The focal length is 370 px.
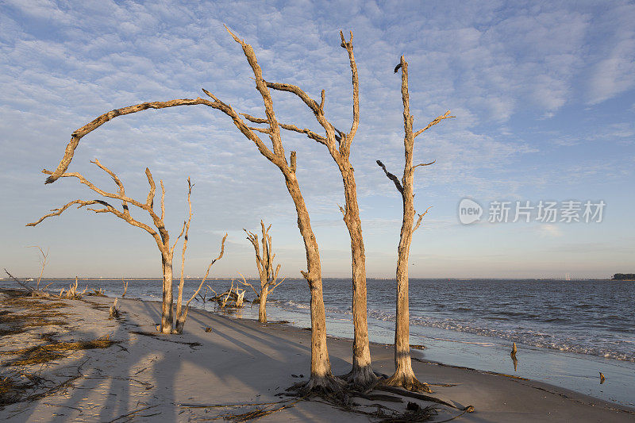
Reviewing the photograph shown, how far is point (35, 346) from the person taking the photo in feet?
32.9

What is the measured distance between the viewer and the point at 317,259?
7.47 m

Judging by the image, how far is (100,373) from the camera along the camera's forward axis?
8266 mm

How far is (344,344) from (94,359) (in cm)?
998

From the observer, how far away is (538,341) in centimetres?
1872

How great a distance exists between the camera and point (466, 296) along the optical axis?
2354 inches

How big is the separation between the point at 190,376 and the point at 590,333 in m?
22.8

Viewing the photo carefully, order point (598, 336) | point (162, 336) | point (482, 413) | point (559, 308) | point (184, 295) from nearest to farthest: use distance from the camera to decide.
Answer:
1. point (482, 413)
2. point (162, 336)
3. point (598, 336)
4. point (559, 308)
5. point (184, 295)

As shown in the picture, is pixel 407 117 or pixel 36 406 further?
pixel 407 117

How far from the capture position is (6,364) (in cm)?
812

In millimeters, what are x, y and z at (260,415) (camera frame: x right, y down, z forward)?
(-952, 3423, 6266)

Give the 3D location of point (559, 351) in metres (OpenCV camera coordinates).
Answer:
(10.71, 6.17, 16.50)

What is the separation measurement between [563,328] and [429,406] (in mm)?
21726

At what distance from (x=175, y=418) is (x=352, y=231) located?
183 inches

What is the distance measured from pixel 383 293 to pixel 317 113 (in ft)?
227

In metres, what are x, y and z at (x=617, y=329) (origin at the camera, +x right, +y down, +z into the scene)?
(18.66, 7.34, 23.19)

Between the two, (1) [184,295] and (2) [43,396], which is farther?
(1) [184,295]

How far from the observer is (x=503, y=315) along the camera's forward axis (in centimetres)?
3100

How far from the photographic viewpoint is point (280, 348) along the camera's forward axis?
14266 millimetres

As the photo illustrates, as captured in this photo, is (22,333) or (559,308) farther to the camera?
(559,308)

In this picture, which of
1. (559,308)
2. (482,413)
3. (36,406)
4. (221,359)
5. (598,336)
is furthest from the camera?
(559,308)

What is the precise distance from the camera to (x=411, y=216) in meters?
8.35

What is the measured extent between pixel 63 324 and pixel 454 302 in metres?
41.4
